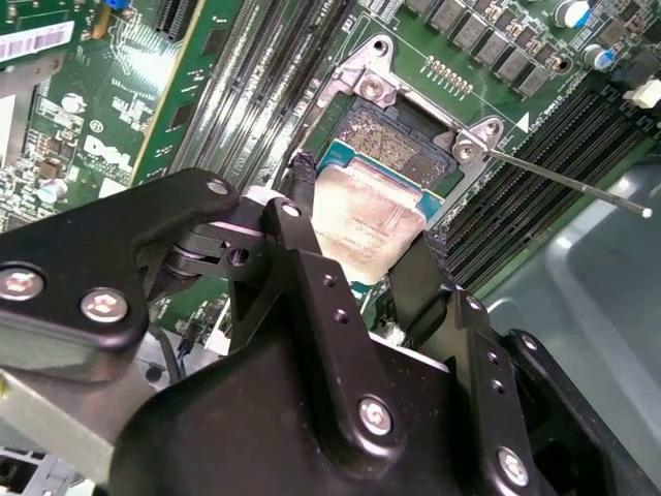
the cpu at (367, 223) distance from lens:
0.147 meters.
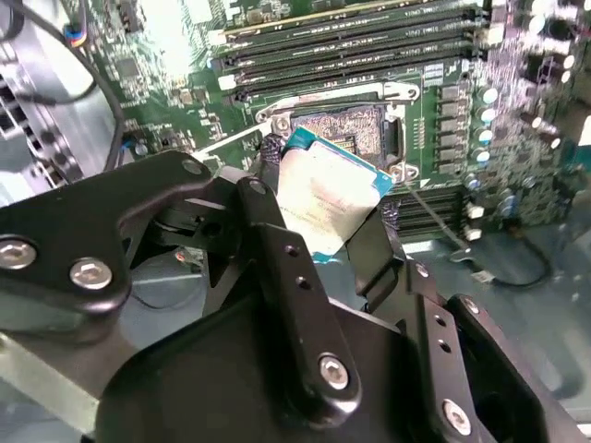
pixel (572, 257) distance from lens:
0.230 meters.
